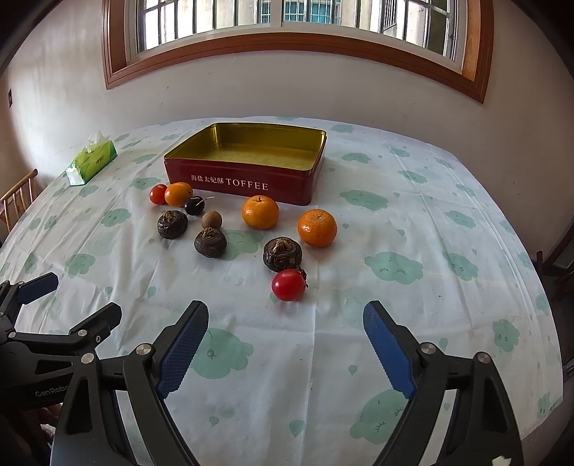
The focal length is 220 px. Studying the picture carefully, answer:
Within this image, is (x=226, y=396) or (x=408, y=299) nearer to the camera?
(x=226, y=396)

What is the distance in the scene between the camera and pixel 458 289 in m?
0.20

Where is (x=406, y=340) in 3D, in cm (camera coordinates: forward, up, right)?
(7.3, -3.9, 4.8)

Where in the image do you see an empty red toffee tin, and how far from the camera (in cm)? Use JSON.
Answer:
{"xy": [244, 182], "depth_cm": 28.3}

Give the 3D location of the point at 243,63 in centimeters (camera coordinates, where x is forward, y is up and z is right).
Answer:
(53.8, 59.3, -14.1)

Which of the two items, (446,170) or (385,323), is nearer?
(385,323)

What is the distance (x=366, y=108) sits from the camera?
0.60 meters

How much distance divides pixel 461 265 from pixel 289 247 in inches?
9.04

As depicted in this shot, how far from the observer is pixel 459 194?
1.141 ft

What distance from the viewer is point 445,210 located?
0.30 metres

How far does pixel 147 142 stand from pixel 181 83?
0.32 m

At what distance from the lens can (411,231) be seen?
26.3 centimetres

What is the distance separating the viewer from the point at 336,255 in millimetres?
232

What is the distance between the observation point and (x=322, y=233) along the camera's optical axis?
0.724ft

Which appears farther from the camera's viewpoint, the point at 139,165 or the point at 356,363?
the point at 139,165

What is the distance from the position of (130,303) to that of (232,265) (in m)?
0.12

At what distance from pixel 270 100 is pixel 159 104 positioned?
1.510ft

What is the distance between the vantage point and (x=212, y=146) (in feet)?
1.36
